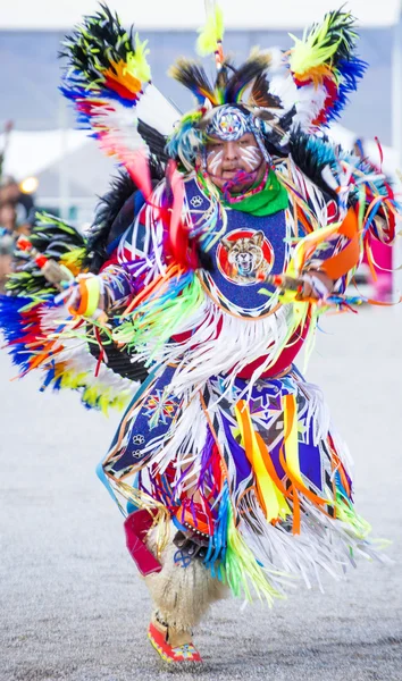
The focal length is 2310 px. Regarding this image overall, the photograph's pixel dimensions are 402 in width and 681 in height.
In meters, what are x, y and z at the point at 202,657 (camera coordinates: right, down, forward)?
(0.00, 0.89, 6.45)

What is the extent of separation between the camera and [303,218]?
6433 mm

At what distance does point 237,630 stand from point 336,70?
5.56ft

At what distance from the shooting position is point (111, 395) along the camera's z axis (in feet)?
23.8

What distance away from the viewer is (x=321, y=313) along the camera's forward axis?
6447 mm

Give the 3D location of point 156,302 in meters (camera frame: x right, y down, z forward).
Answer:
(-0.12, -0.11, 6.39)

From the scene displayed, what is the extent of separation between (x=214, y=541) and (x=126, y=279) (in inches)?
30.1

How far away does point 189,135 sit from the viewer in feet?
21.0

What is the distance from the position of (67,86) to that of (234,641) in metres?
1.67

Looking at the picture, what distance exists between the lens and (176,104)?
22.4 feet

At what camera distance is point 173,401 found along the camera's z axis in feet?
21.4

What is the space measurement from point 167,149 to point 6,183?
9.39 metres

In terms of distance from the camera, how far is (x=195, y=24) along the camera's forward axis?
26.4 m

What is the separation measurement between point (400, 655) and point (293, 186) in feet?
4.41

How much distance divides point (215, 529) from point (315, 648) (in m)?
0.58

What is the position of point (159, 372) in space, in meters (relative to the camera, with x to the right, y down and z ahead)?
(-0.12, 0.09, 6.62)

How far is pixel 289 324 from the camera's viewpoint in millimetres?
6418

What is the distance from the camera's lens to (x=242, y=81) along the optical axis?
21.0 ft
